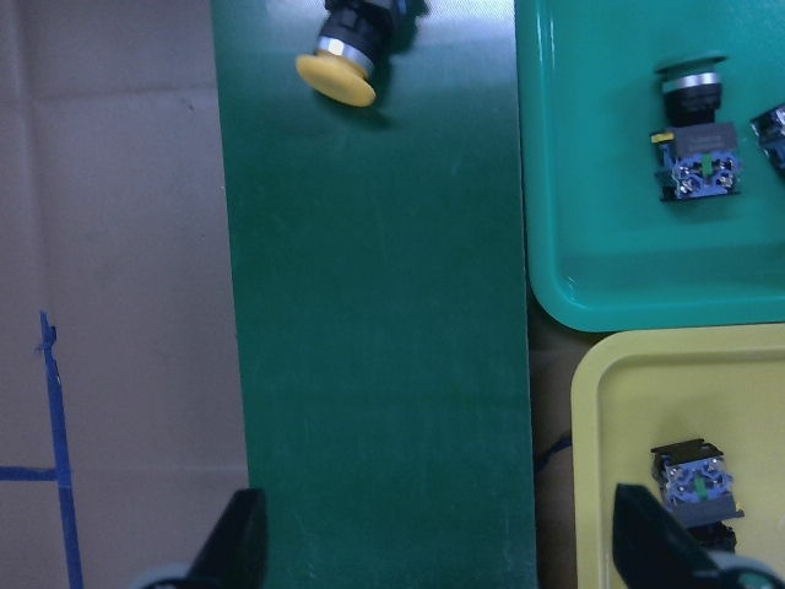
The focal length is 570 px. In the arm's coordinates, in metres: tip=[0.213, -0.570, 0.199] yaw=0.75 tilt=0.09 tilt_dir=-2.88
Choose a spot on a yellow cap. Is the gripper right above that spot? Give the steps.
Yellow cap: at (336, 76)
Spot straight below the gripper: (439, 396)
Error right in the picture ≈ -0.045 m
Error up in the picture ≈ 0.153 m
Picture right, in the arm's axes = (cos(yaw), sin(yaw)) = (cos(0.75), sin(0.75)) = (0.732, 0.682)
Picture up, in the arm's axes = (-sin(yaw), cos(yaw)) = (-0.682, 0.732)
Move = error right × picture right + error up × picture up = -0.045 × (0.732, 0.682) + 0.153 × (-0.682, 0.732) = (-0.137, 0.081) m
Target = tip + move = (0.213, -0.570) + (-0.137, 0.081) = (0.076, -0.489) m
Distance to move = √((-0.137)² + 0.081²) = 0.159 m
Lined up (within 0.02 m)? 0.159 ≥ 0.02, so no
